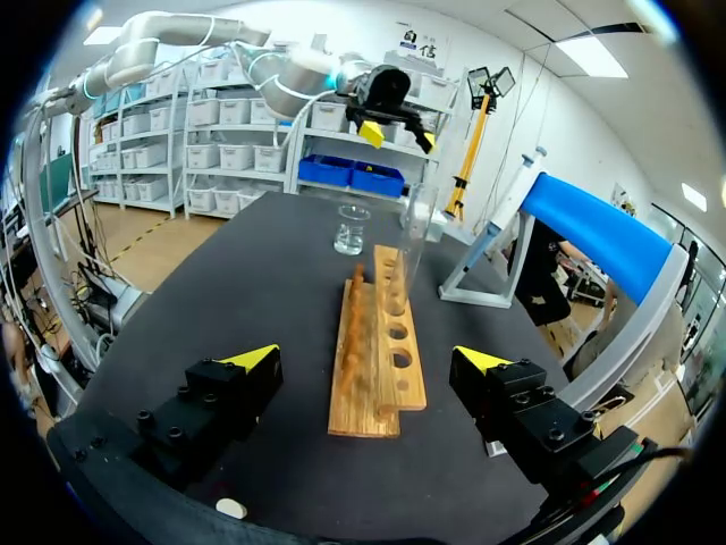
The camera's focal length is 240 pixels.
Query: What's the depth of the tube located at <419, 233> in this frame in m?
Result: 0.19 m
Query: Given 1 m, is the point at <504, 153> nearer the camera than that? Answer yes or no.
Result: No
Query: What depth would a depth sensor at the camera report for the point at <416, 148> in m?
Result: 1.69 m
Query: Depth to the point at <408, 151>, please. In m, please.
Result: 1.69 m
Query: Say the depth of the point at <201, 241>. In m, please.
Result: 1.69 m
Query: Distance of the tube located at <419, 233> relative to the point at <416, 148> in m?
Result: 1.78 m
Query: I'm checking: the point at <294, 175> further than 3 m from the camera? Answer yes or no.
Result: No
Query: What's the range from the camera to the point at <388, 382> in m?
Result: 0.16 m
